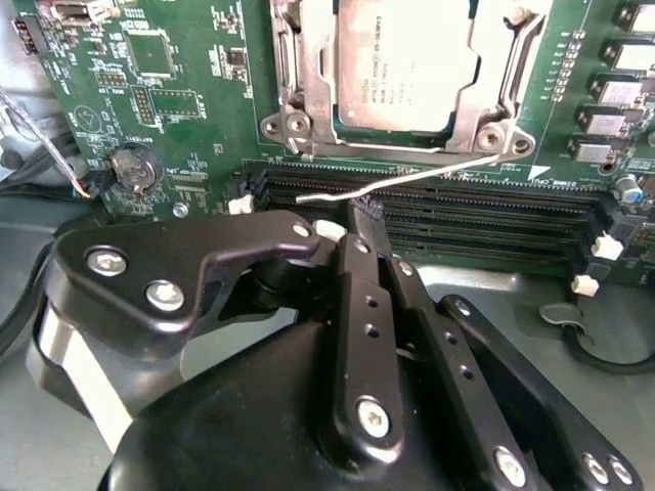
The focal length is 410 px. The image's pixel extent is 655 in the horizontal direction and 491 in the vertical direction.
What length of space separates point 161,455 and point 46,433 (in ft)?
0.39

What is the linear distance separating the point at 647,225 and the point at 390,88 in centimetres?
11.7

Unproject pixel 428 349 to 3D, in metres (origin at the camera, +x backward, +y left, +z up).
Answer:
(-0.089, -0.023, -0.023)

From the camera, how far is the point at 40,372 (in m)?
0.08

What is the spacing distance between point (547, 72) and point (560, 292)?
0.322 ft

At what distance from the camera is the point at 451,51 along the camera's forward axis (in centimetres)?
12.4

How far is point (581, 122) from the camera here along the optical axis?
13.6 cm

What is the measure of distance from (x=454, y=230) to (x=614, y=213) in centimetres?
5.7

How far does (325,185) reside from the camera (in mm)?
171

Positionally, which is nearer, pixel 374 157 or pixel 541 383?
pixel 541 383

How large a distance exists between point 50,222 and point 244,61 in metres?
0.15

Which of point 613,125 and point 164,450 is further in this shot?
point 613,125

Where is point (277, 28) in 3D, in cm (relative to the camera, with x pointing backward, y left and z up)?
(-13.1, 1.6, 7.0)

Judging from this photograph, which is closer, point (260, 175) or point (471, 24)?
point (471, 24)

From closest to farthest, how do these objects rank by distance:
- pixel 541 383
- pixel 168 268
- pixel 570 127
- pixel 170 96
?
pixel 168 268 → pixel 541 383 → pixel 570 127 → pixel 170 96

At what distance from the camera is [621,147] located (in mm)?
140

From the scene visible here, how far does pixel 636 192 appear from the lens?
142mm

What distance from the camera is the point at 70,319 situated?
69mm

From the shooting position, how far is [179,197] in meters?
0.20

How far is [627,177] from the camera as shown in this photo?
146 mm

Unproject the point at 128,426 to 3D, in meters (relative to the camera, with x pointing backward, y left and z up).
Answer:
(-0.060, 0.030, -0.027)

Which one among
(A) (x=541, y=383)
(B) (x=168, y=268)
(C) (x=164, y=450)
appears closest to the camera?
(C) (x=164, y=450)

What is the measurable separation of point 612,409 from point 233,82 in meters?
0.18
